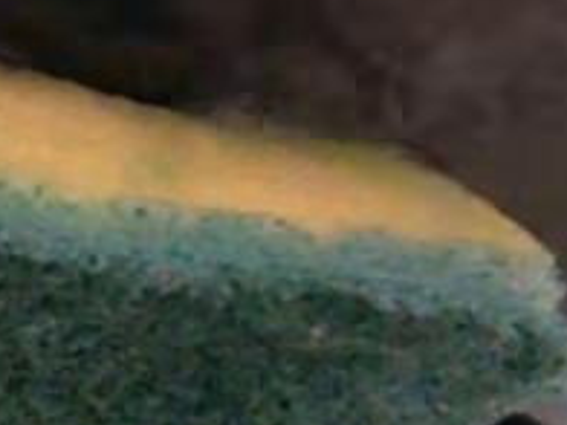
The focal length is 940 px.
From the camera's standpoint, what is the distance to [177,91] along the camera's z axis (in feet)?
0.289

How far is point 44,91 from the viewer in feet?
0.263

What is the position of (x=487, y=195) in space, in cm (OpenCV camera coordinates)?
(1.9, -0.2, 10.0)

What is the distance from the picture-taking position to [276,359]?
0.074 m

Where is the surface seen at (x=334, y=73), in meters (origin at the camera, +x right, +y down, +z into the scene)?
(0.004, -0.013, 0.092)

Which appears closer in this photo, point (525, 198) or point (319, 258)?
point (319, 258)

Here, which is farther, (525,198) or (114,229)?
(525,198)

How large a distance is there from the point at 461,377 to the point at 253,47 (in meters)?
0.033

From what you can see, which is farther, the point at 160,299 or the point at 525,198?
the point at 525,198

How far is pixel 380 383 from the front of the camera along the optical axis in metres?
0.077

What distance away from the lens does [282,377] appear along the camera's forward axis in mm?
74

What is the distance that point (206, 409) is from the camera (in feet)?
0.243

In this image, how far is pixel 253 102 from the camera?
0.090 metres

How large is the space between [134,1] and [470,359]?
0.132 ft

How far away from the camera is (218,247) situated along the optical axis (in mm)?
71

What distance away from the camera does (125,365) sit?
7.1 centimetres

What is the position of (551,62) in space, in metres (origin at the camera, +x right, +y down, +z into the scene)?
(0.024, -0.015, 0.097)

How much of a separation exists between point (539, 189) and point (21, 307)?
0.183 feet

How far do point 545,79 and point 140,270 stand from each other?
0.048m

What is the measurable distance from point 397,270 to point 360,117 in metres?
0.022
